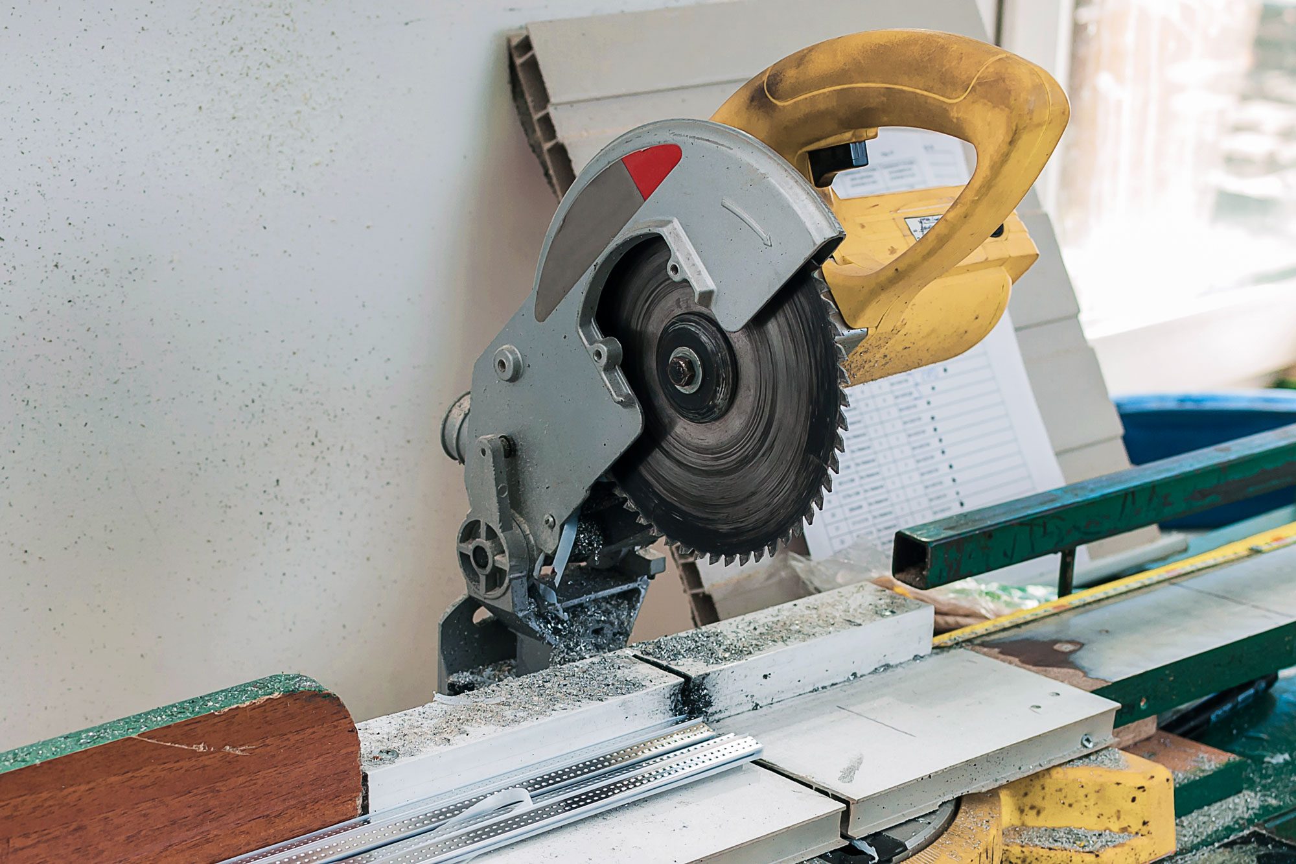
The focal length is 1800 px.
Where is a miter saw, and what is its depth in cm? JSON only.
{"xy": [726, 331], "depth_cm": 121.2}
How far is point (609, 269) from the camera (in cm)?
126.8
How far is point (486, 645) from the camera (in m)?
1.49
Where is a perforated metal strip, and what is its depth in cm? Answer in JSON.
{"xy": [440, 812], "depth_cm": 115.9}
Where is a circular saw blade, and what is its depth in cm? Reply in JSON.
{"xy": [726, 408], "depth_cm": 123.0}
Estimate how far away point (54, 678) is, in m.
1.69
